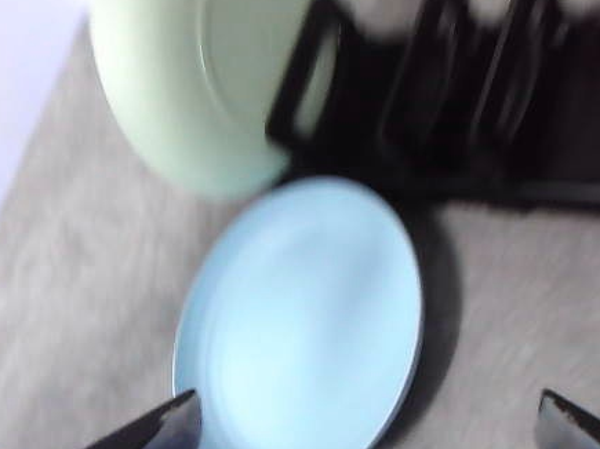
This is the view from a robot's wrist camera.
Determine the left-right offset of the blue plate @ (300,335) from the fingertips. 46mm left
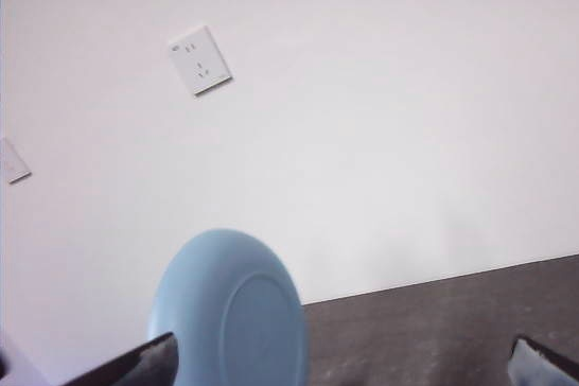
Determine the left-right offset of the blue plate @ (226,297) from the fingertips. 86mm left
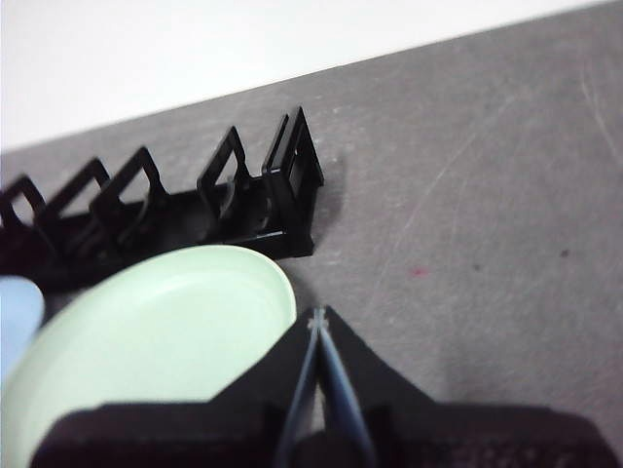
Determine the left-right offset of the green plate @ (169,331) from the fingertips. 108mm left
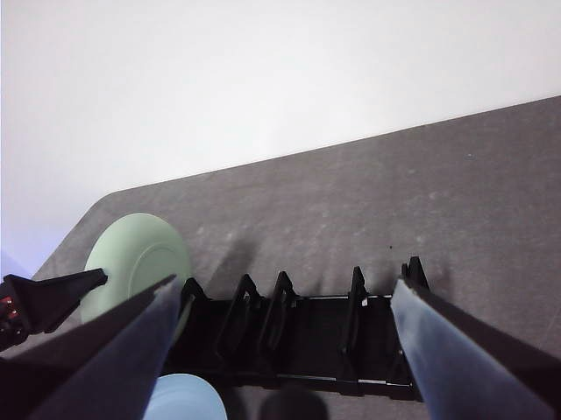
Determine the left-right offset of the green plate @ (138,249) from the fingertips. 168mm left
